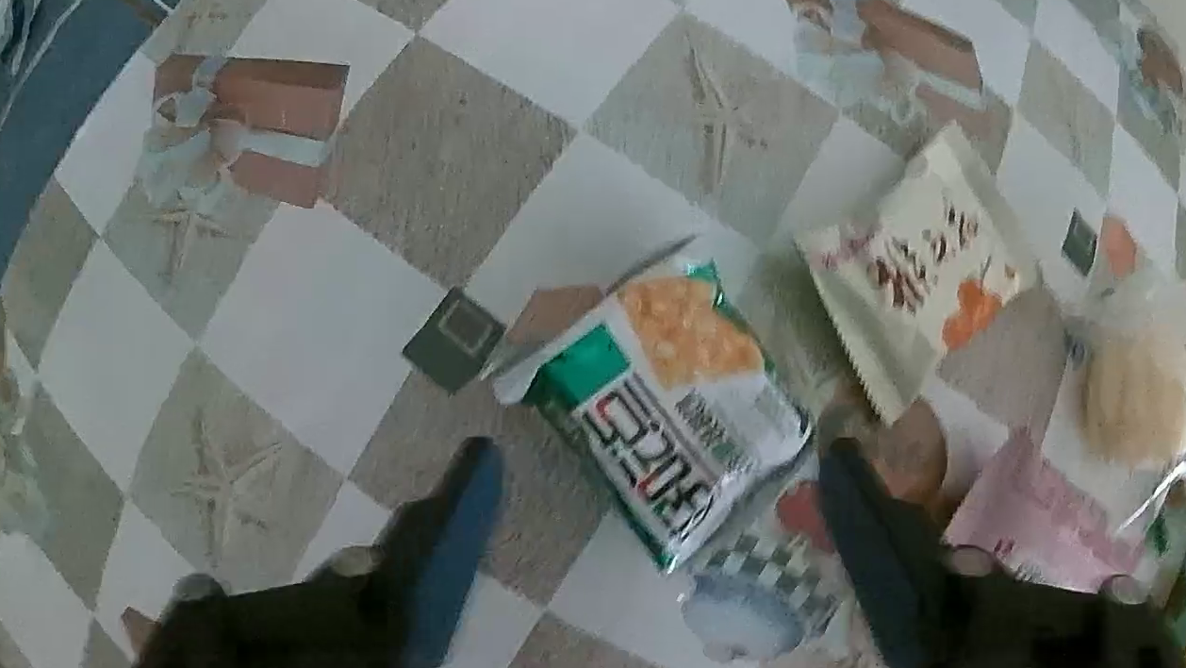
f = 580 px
> Suppose this photo were printed on window glass so it reads correctly from indoors. Seen from indoors, is the green cracker packet near x=661, y=389 to the left or right of the small pink packet near x=1023, y=512?
left
> Sweeping your gaze up the frame from its lower edge, which would you notice first, the small pink packet near x=1023, y=512 or the green cracker packet near x=661, y=389?
the small pink packet
> If a robot mixed up left and right and fetched what it thought was the right one of the green cracker packet near x=661, y=389 and the small pink packet near x=1023, y=512 in this image, which would it bring, the small pink packet near x=1023, y=512 or the green cracker packet near x=661, y=389?
the green cracker packet
> A caption banner slides in from one edge of the photo. From which edge, bottom or top, must it come to cover the green cracker packet near x=661, y=389 before the small pink packet near x=1023, y=512?
top
